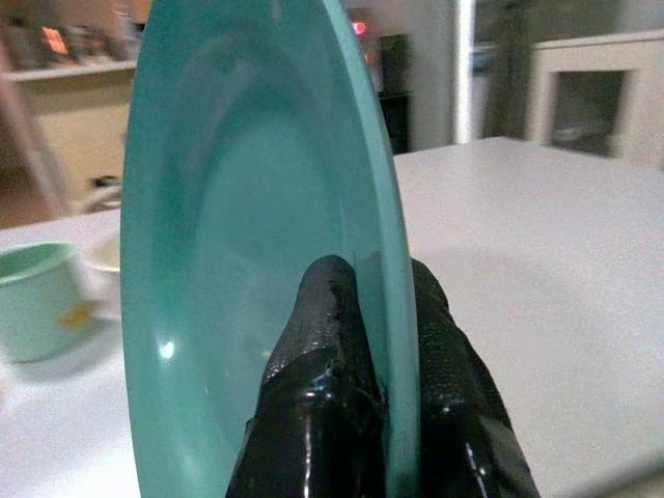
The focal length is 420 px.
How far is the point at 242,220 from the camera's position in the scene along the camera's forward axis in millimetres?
150

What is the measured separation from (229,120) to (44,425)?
0.870ft

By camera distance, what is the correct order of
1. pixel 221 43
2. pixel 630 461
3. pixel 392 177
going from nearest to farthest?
pixel 392 177 → pixel 221 43 → pixel 630 461

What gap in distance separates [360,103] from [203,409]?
16.7 centimetres

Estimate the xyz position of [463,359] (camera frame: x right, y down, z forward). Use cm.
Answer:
(2.0, 1.7, 6.4)

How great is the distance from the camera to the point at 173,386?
0.198 m

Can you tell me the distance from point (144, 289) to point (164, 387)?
0.157 feet

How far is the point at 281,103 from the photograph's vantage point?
0.119m

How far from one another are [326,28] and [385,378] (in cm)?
5.8

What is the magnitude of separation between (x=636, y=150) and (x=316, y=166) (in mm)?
1043

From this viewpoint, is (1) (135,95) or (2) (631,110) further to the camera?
(2) (631,110)

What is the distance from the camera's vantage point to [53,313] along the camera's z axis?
0.346m

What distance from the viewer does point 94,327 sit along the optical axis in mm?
382

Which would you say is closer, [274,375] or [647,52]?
[274,375]

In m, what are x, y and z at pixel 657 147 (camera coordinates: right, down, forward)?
(0.673, -0.207, 0.858)

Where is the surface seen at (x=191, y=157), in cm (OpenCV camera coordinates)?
(-5.9, -3.8, 17.6)

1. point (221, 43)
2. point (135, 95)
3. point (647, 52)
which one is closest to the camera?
point (221, 43)

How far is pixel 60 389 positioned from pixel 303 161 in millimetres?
314

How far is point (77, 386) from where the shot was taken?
0.319 metres

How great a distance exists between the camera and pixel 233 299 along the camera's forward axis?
0.534 ft

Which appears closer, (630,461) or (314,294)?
(314,294)

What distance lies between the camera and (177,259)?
0.657 feet

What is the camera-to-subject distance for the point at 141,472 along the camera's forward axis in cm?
18.6
